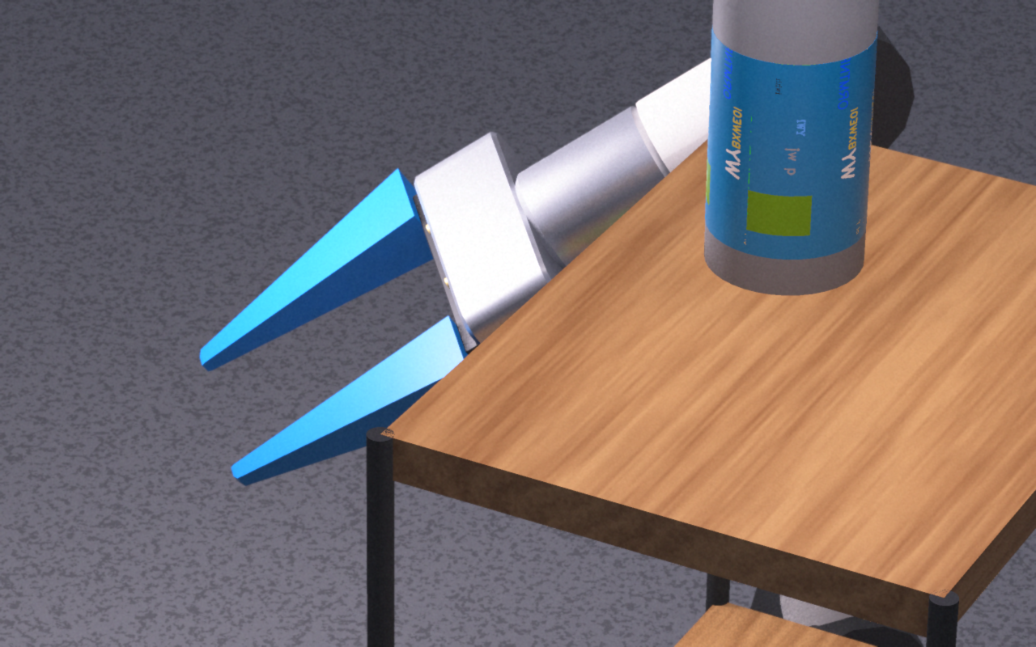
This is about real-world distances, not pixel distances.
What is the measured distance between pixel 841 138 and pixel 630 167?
25.1cm

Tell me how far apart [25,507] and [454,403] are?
867mm

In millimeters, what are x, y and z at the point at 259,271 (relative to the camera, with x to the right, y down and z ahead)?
(-150, -30, 2668)

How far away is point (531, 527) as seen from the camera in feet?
7.969

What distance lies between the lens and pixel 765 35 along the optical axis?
1631 millimetres

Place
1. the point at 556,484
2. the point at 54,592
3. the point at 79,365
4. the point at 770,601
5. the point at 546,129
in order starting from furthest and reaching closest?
1. the point at 546,129
2. the point at 79,365
3. the point at 54,592
4. the point at 770,601
5. the point at 556,484

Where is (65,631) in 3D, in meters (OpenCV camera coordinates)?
(-0.229, 0.156, 2.337)

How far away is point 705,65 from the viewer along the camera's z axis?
190.2 centimetres

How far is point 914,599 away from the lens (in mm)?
1511

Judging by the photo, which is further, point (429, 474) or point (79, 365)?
point (79, 365)

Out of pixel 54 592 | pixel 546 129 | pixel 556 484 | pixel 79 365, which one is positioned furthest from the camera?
pixel 546 129

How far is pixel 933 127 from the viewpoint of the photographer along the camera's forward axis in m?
2.839

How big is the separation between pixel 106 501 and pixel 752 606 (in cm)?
46.4

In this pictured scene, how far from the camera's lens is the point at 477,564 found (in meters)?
2.397

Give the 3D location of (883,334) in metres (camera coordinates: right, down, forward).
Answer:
(0.131, 0.004, 1.656)

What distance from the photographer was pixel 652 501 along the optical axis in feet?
5.101

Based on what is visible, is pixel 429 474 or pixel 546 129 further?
pixel 546 129

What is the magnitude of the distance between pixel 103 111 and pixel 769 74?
4.119ft

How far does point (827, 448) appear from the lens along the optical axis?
1.586 metres

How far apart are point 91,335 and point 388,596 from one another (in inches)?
39.59

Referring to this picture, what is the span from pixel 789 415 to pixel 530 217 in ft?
1.059

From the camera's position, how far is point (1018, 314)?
1670mm

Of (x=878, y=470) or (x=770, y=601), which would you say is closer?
(x=878, y=470)
